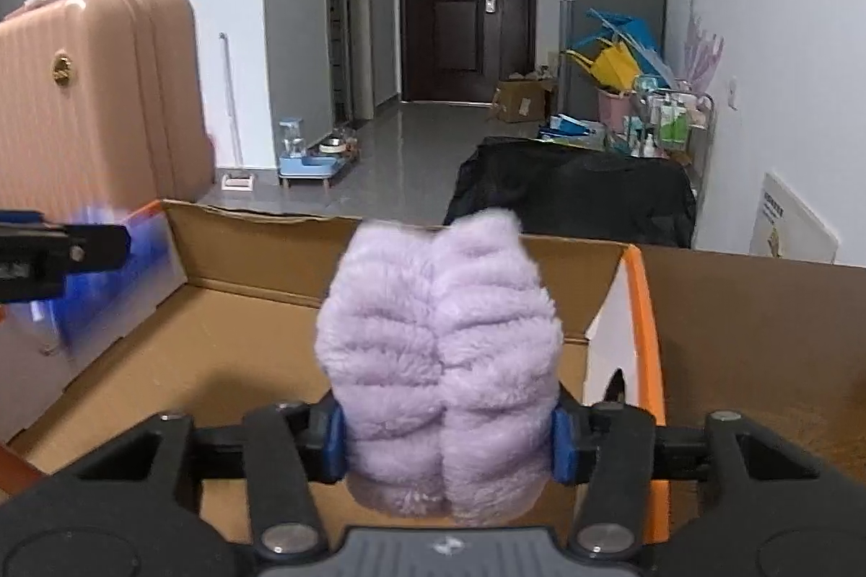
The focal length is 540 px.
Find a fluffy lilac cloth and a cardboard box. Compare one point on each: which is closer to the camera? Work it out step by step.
Fluffy lilac cloth: pixel (439, 334), depth ≈ 11.3 cm
Cardboard box: pixel (214, 340), depth ≈ 32.1 cm
Depths: 11.3 < 32.1
Closer: fluffy lilac cloth
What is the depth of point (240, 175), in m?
2.801
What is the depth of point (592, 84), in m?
2.585
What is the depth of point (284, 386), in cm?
28.6
